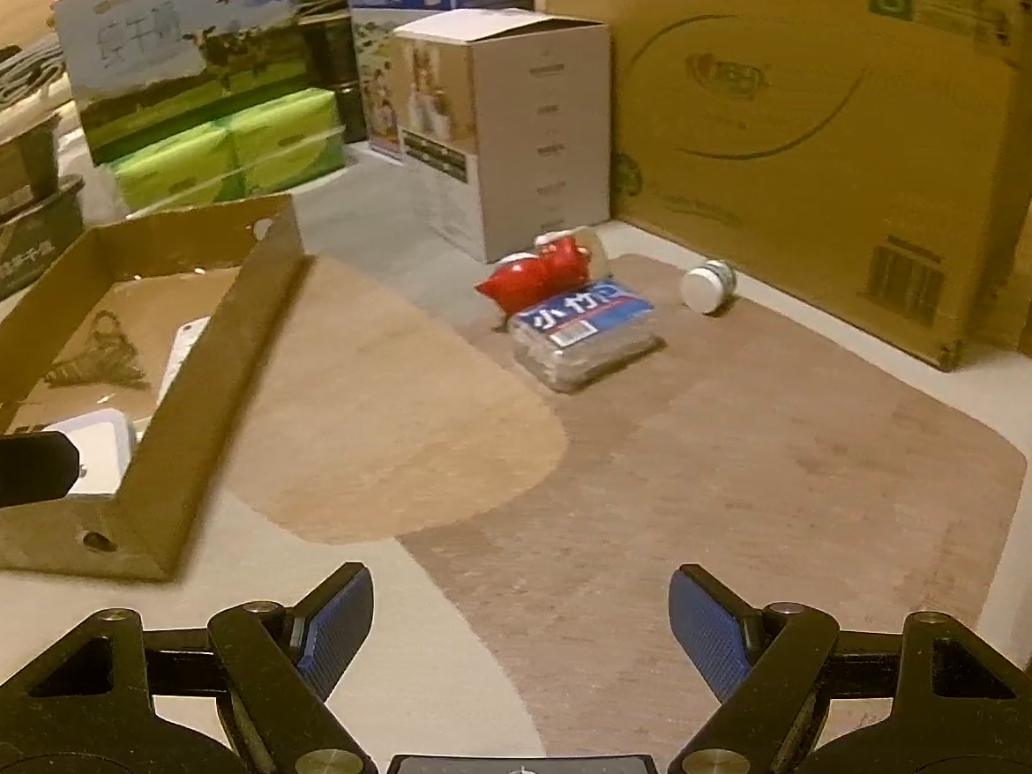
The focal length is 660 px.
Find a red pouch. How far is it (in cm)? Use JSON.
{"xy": [537, 271], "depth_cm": 41.0}
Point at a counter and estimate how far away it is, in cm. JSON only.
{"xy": [744, 443], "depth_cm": 35.1}
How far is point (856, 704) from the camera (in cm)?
20.8
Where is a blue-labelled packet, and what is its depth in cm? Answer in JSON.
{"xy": [581, 329], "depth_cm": 38.8}
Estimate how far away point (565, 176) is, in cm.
50.8
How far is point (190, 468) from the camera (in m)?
0.33
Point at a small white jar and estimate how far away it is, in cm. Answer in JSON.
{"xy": [709, 286], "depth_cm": 43.1}
